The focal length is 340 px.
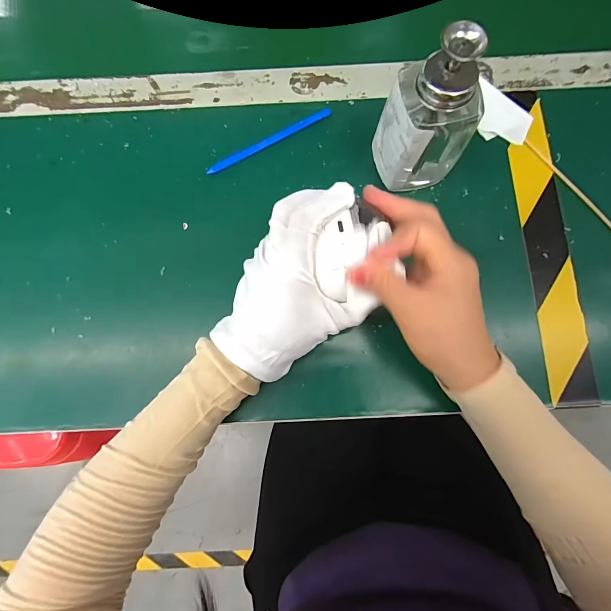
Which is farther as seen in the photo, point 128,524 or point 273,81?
point 273,81

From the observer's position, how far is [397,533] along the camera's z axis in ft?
1.03

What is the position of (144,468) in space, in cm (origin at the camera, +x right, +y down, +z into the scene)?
(-10.7, 10.8, 22.3)

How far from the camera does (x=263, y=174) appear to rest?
321mm

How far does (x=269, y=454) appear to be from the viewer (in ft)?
1.59

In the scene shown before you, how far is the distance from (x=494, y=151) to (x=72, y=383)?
0.44 meters

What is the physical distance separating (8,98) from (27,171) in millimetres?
95

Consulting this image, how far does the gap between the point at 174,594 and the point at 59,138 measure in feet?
3.75

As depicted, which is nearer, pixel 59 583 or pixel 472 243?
pixel 59 583

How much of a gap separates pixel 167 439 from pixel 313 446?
304 mm

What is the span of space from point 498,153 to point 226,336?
0.30 meters

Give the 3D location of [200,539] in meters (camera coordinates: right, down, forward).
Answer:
(-0.300, 0.667, 0.960)

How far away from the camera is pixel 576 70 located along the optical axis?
1.122 ft

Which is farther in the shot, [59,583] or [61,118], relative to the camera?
[61,118]

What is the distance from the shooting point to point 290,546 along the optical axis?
1.457 feet

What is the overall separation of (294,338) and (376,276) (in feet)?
0.23

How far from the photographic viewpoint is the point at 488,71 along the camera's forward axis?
341 millimetres

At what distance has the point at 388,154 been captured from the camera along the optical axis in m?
0.28

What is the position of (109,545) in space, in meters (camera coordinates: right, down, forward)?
(-0.125, 0.153, 0.215)

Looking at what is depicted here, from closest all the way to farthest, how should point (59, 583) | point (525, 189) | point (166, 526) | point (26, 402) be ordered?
point (59, 583), point (26, 402), point (525, 189), point (166, 526)

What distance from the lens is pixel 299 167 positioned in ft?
1.06

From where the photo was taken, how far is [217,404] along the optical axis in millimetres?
231

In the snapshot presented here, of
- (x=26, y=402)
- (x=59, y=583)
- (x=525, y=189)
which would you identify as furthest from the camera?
(x=525, y=189)
